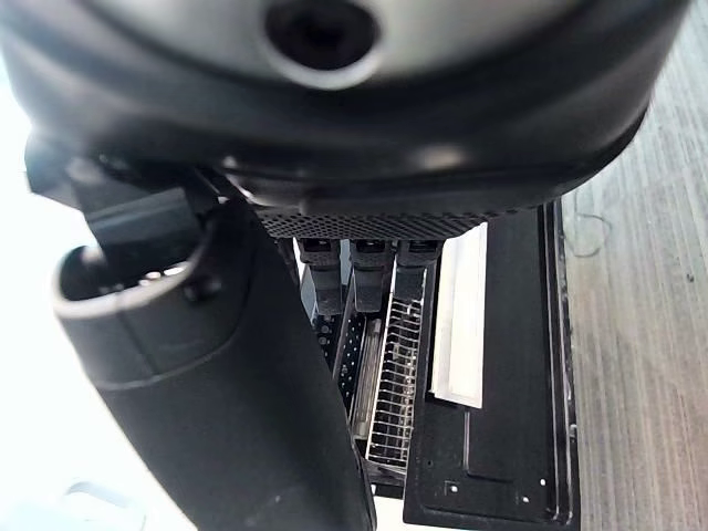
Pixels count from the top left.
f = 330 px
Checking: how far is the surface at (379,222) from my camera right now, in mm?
It's roughly 94 mm from the lens.

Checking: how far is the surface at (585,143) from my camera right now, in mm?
It's roughly 58 mm from the lens.

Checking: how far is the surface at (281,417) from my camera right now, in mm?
It's roughly 63 mm from the lens.

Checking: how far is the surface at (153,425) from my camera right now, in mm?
It's roughly 53 mm from the lens.

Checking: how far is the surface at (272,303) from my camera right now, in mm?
It's roughly 61 mm from the lens.

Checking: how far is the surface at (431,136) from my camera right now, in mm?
It's roughly 54 mm from the lens.

